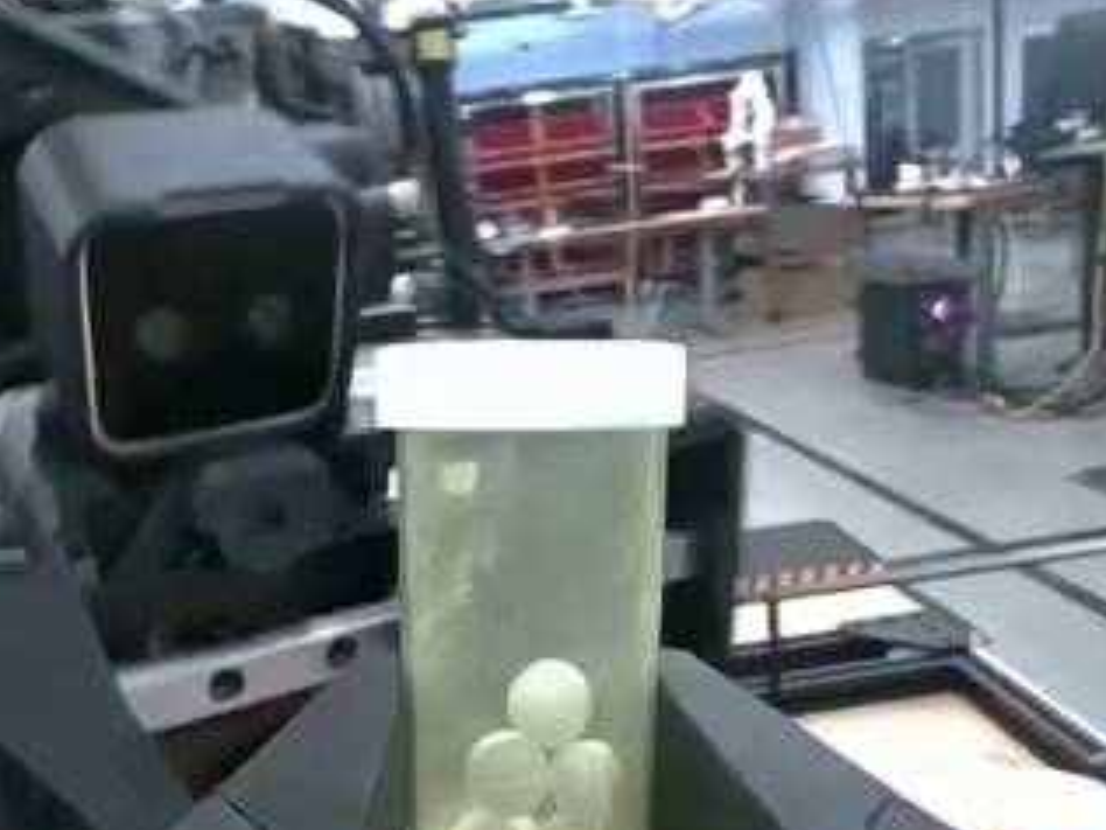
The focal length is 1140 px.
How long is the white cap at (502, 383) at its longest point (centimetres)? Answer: 2.7 cm.
